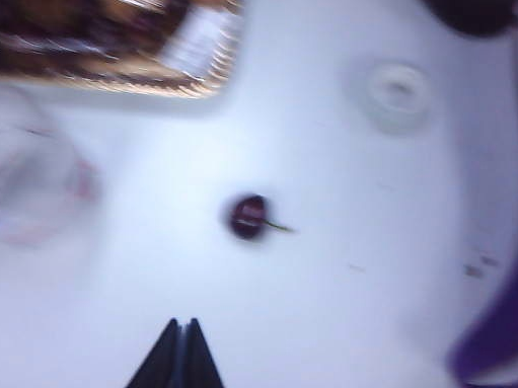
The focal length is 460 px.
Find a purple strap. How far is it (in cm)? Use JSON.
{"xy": [514, 322], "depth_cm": 26.6}
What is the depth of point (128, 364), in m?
0.27
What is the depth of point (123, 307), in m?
0.28
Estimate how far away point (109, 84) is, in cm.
31.6
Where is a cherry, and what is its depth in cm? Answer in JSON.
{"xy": [247, 220], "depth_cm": 27.8}
